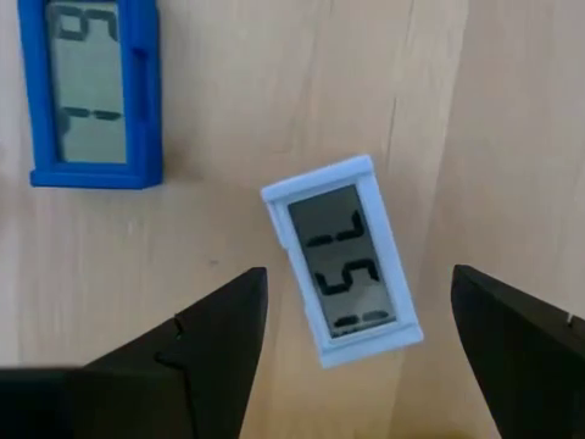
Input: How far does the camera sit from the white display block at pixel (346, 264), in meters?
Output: 0.124 m
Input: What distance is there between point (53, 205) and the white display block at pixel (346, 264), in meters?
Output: 0.103 m
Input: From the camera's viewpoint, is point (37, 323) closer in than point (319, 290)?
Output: no
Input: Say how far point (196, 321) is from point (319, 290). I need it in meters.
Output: 0.058 m
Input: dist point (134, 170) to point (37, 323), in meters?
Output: 0.075 m
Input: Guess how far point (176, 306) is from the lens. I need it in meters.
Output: 0.145 m
